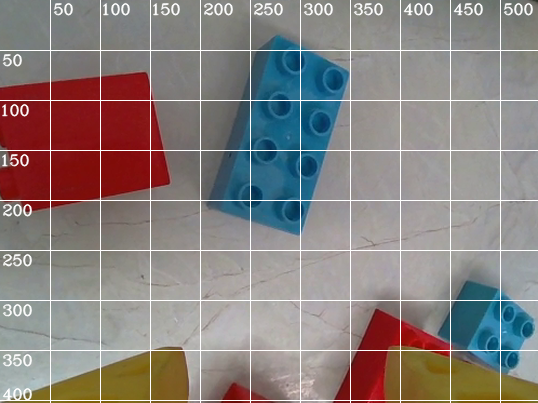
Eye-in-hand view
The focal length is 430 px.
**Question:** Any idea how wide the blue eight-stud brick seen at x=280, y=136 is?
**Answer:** about 3.5 centimeters

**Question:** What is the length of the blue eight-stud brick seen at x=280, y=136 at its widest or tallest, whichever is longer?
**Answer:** about 6.2 centimeters

